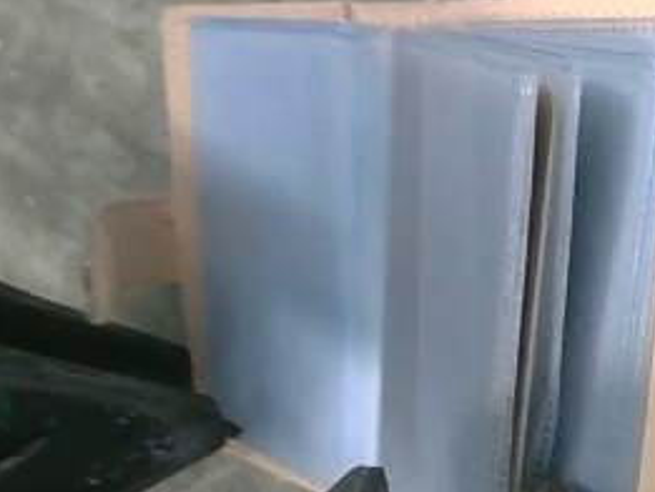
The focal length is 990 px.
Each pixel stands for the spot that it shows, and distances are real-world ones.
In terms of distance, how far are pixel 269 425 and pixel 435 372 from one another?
63mm

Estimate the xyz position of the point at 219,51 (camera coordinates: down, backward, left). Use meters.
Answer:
(-0.040, -0.222, 0.022)

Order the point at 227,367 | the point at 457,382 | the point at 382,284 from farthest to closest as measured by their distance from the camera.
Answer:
the point at 227,367
the point at 382,284
the point at 457,382

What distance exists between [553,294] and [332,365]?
2.83 inches

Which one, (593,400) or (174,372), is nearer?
(593,400)

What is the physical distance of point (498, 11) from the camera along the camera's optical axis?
0.548 ft

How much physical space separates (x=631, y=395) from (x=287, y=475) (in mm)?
105

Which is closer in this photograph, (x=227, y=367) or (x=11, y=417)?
(x=11, y=417)

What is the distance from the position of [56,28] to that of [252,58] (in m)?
0.09

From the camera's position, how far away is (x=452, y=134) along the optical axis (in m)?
0.16

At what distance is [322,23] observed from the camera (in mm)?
199

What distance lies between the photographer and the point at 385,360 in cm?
19.2

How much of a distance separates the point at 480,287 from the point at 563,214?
0.86 inches

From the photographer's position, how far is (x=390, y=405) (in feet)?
0.63

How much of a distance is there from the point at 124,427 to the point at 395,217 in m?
0.08

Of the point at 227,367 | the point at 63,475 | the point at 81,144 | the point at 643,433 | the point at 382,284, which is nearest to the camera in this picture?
the point at 643,433

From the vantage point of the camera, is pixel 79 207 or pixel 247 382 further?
pixel 79 207

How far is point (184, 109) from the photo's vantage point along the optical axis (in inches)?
9.23

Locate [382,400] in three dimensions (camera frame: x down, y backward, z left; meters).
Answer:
(0.031, -0.194, -0.011)

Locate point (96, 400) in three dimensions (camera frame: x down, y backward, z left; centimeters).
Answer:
(3.2, -21.1, 4.7)

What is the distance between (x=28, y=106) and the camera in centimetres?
29.8

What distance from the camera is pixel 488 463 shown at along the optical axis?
0.16 meters

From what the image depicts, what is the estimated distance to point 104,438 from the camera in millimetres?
216
